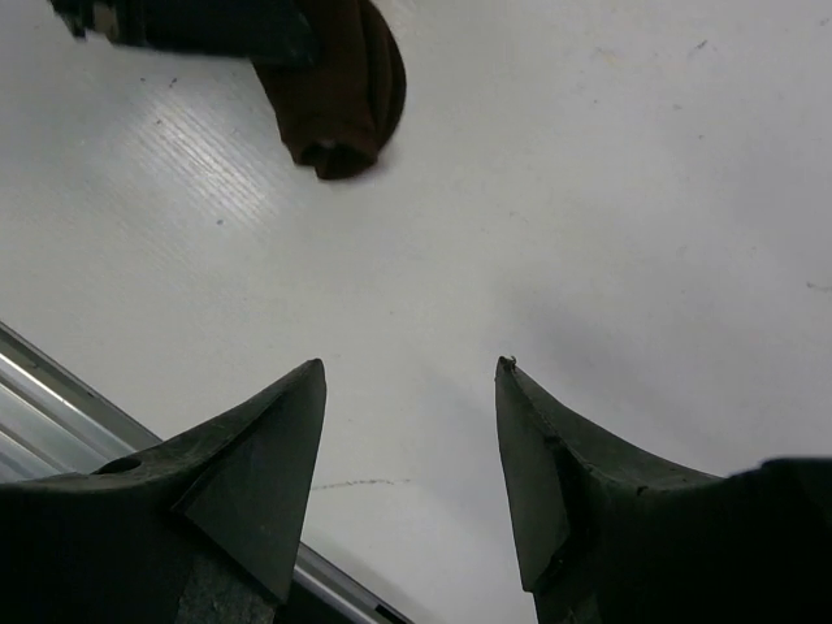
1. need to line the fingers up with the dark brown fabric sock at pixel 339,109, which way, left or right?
left
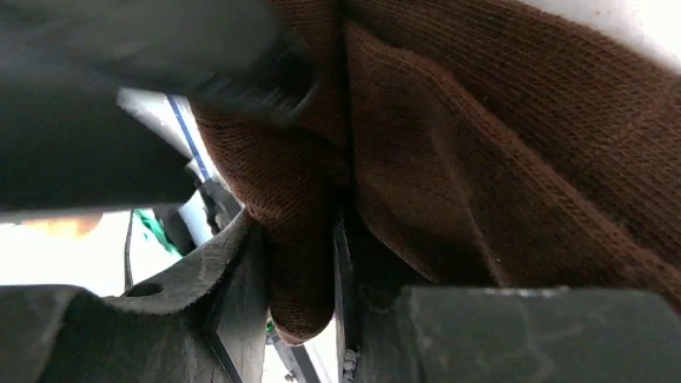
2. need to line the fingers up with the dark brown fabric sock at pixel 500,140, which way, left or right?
right
